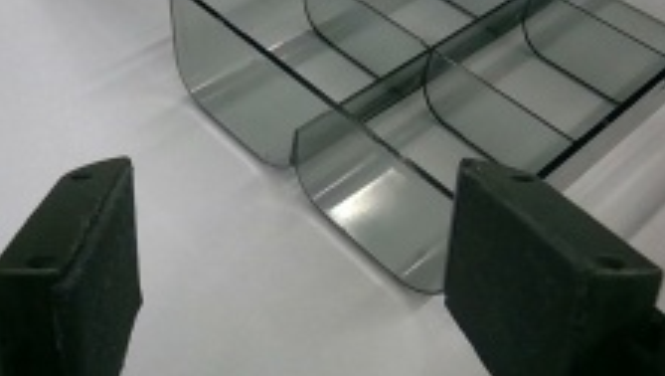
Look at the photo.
(1) Please tell me the depth of the box at (484, 46) as seen from the camera. [cm] Just the number.
Solution: 25.9
(2) the surface at (559, 16) further than 20 cm from cam
Solution: yep
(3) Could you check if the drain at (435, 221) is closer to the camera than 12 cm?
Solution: no drain visible
